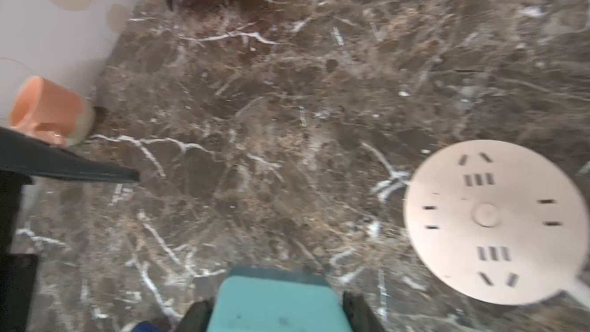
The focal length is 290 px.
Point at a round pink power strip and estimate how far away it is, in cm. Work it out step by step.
Position in the image: (496, 213)
Endpoints: (474, 297), (522, 147)
Apparent size = √((522 − 474)² + (297 − 147)²) = 157 px
Actual size ≈ 9.8 cm
Depth = focal length × actual size ÷ apparent size = 290 × 9.8 ÷ 157 = 18.1 cm
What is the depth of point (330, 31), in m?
0.34
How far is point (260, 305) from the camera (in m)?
0.08
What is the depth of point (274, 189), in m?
0.31
